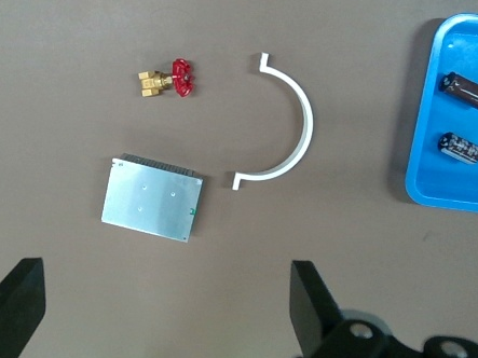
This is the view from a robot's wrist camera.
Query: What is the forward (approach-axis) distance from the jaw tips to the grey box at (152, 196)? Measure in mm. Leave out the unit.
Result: 426
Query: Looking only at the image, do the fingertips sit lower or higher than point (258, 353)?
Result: higher
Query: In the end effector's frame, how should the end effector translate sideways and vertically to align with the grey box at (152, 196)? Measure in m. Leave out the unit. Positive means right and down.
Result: (-0.048, 0.077)
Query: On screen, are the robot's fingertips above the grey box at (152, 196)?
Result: no
